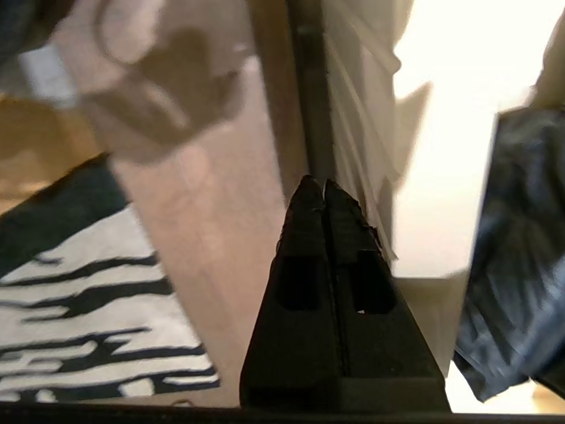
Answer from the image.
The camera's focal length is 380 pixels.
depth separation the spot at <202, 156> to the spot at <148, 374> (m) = 0.286
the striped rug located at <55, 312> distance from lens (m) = 0.701
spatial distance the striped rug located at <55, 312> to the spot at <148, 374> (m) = 0.242
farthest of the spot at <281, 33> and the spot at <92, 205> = spot at <92, 205>
